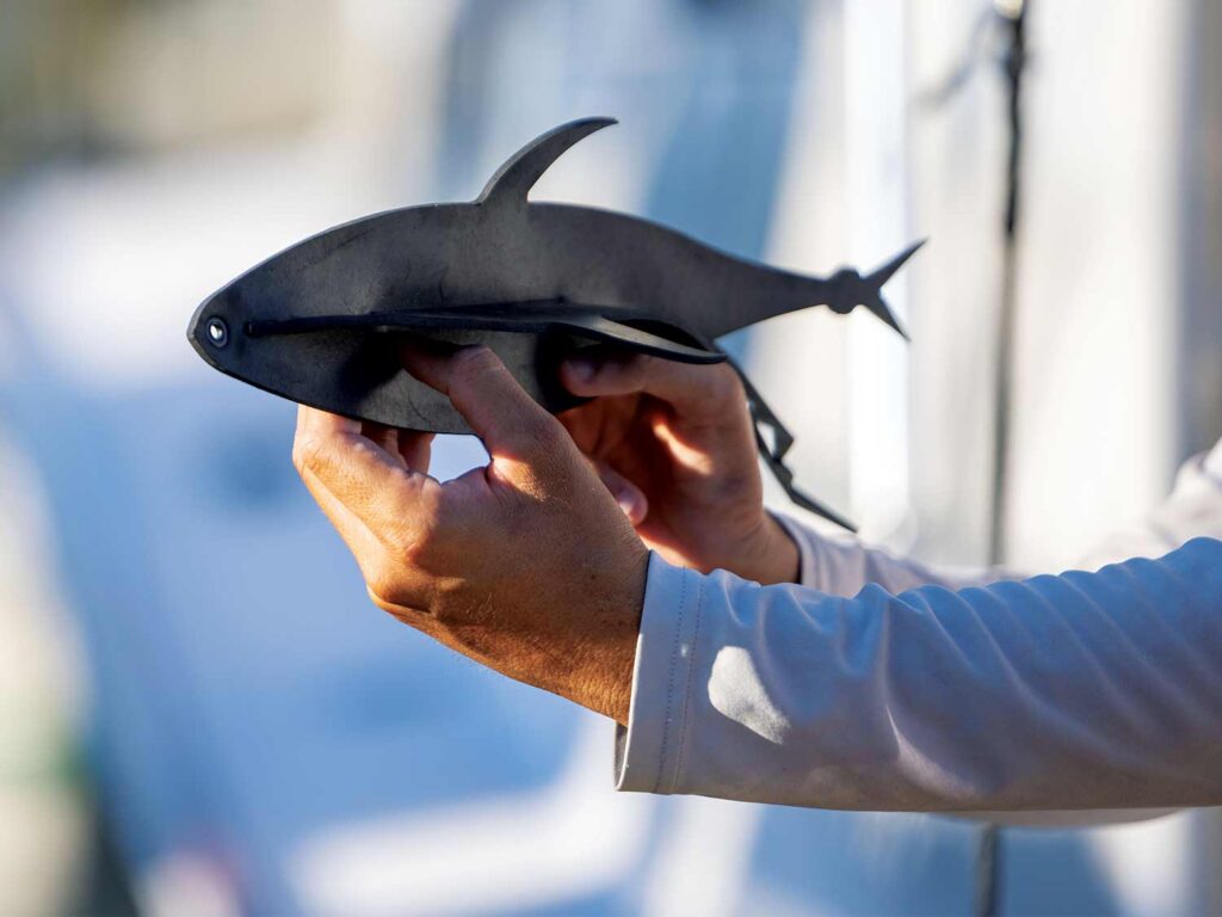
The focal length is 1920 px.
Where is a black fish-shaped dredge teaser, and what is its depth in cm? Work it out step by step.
Location: (500, 299)
Opposite edges: (192, 318), (915, 250)
Span in pixels = √((915 − 192)² + (318 − 250)²) = 726 px
True span ≈ 29.2 cm
Distance from the camera = focal length × true span / span in pixels = 1920 × 29.2 / 726 = 77.2 cm
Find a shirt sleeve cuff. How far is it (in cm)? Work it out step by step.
Location: (659, 681)
Opposite edges: (642, 792), (676, 566)
Span in pixels = √((676 − 642)² + (792 − 566)²) = 229 px
True span ≈ 8.4 cm
Distance from the camera = focal length × true span / span in pixels = 1920 × 8.4 / 229 = 70.4 cm
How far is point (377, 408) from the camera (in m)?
0.75
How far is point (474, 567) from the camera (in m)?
0.71
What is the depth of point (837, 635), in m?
0.73
